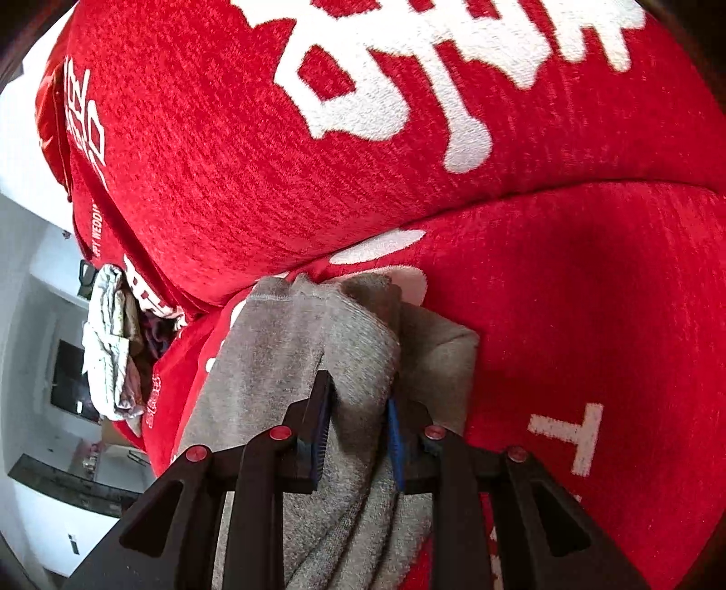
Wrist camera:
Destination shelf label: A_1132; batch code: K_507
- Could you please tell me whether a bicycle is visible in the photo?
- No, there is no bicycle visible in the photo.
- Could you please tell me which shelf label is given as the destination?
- The destination shelf label is A_1132.
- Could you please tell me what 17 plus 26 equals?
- It equals 43.
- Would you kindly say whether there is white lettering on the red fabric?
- Yes, there is.
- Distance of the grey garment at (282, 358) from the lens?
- 18.1 centimeters.
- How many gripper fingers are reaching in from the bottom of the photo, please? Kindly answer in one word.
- Two
